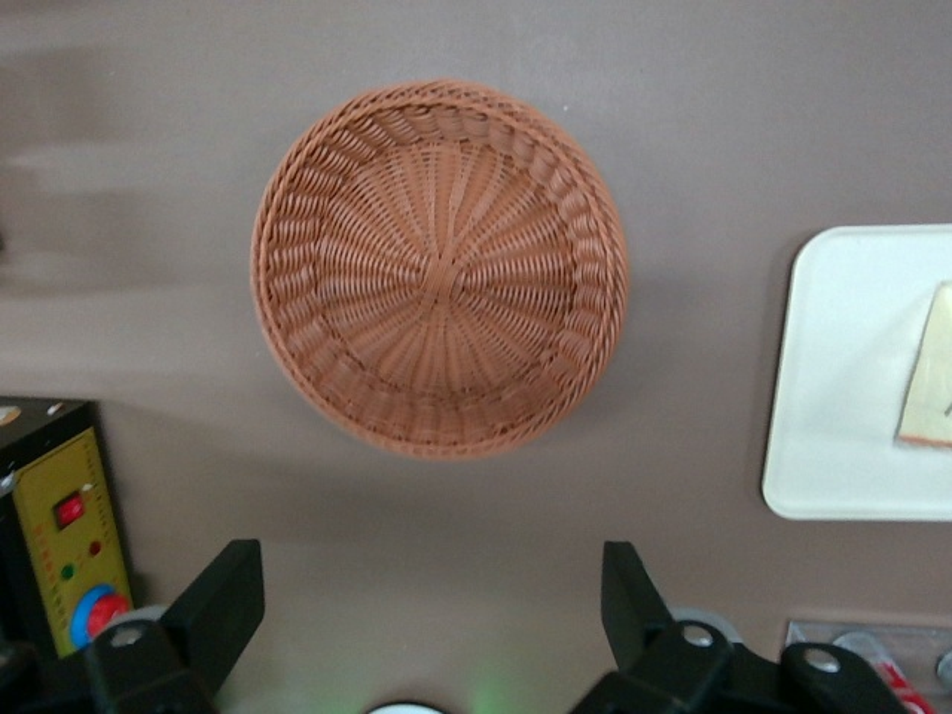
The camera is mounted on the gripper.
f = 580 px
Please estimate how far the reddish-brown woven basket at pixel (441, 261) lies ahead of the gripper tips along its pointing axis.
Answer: 334 millimeters
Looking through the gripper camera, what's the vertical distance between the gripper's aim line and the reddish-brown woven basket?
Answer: up 84 millimeters
